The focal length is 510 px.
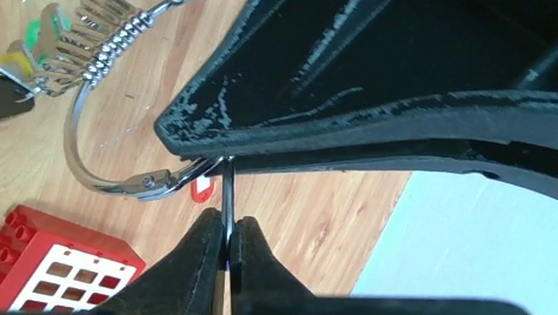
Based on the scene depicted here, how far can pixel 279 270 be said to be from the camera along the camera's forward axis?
98 mm

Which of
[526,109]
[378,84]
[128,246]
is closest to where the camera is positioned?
[526,109]

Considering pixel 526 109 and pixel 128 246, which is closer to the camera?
pixel 526 109

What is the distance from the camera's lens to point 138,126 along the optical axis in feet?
1.12

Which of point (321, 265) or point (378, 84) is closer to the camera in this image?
point (378, 84)

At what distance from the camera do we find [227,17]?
1.158 ft

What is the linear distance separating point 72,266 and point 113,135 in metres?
0.09

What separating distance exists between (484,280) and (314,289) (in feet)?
0.68

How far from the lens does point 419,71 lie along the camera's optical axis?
0.357ft

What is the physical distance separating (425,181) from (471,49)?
0.60m

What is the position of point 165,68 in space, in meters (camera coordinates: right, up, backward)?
(-0.076, 0.059, -0.335)

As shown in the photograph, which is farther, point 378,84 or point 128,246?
point 128,246

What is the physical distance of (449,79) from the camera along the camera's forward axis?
4.17 inches

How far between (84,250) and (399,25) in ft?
0.88

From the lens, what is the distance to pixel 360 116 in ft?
0.36

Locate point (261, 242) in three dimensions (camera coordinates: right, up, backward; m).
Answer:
(-0.004, -0.020, -0.116)

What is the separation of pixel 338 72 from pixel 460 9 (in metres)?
0.03

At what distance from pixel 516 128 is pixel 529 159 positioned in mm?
25

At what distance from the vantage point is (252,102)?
12.3 cm

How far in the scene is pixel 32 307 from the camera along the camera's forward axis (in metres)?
0.30

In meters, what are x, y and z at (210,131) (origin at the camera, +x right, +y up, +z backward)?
(-0.017, 0.007, -0.125)

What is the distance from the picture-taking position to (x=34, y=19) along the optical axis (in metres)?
0.26

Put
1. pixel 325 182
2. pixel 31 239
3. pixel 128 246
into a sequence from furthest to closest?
pixel 325 182, pixel 128 246, pixel 31 239
